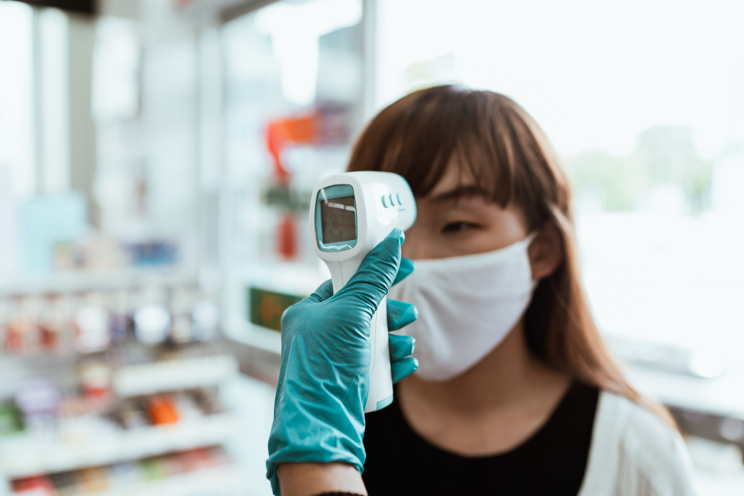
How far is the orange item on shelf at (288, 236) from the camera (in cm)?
327.1
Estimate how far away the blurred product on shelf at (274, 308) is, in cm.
335.9
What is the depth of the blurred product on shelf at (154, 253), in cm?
283.0
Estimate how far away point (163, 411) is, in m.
2.65
